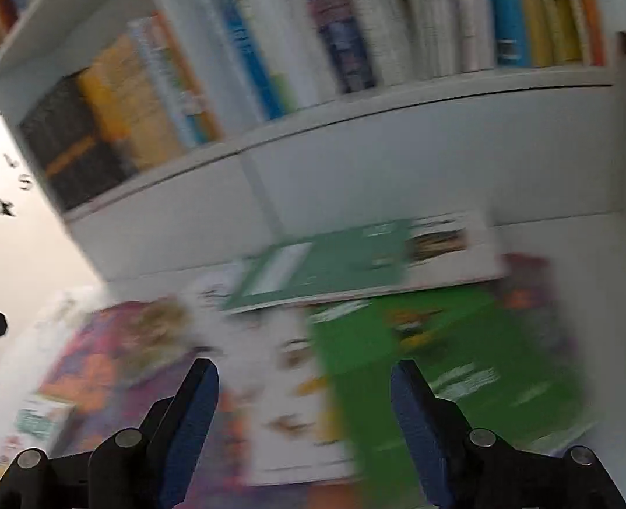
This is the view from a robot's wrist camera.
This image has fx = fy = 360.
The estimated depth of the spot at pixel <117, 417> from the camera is 35.6 cm.
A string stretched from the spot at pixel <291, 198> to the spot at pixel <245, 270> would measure 13.1 cm.
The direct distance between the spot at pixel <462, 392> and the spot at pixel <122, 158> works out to 62.2 cm.
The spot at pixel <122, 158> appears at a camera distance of 56.5 cm.
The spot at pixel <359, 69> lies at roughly 40.6 cm from the camera.
